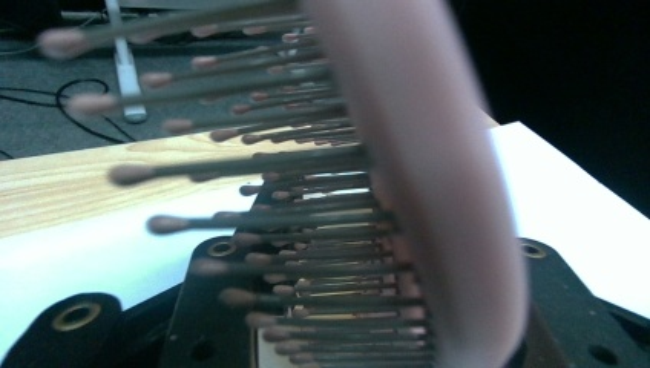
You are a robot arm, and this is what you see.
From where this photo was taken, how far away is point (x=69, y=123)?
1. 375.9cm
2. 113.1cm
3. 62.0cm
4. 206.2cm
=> 2.
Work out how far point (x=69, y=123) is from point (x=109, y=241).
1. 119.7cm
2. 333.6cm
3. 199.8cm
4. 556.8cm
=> 1.
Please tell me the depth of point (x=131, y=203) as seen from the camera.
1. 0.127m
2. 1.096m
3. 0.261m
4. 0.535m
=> 3.
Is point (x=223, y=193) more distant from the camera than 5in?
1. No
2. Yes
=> 2.
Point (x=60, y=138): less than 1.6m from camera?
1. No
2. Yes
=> 2.
